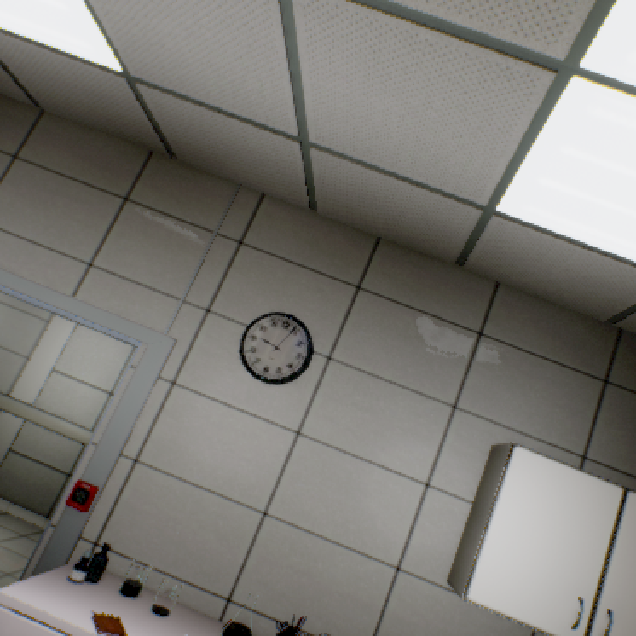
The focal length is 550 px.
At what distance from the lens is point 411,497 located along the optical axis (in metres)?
3.10

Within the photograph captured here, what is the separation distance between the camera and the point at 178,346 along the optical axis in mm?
3415

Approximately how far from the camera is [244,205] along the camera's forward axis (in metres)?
3.64

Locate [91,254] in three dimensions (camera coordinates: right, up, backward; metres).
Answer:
(-1.42, 0.39, -3.61)

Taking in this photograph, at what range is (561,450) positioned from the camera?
3.12 metres

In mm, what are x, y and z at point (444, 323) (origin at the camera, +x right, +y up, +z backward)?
(802, -36, -3359)

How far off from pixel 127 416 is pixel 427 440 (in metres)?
1.78

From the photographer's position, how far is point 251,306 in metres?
3.46

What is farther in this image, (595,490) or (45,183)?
(45,183)

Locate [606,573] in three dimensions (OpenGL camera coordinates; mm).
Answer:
(1416, -1253, -2530)

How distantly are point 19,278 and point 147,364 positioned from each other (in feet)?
3.27

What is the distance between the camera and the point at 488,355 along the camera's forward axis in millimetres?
3289

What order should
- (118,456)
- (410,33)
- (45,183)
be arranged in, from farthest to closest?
1. (45,183)
2. (118,456)
3. (410,33)

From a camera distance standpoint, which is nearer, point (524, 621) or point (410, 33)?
point (410, 33)

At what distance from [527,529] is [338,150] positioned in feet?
6.93

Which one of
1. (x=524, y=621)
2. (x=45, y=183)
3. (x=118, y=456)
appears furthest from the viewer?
(x=45, y=183)

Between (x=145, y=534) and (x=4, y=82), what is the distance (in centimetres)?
300

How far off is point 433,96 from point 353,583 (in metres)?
2.52

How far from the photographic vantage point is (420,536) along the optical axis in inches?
120

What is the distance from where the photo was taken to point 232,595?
3.03m

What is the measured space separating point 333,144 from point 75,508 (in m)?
2.46

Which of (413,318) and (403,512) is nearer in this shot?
(403,512)

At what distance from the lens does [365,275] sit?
347 centimetres
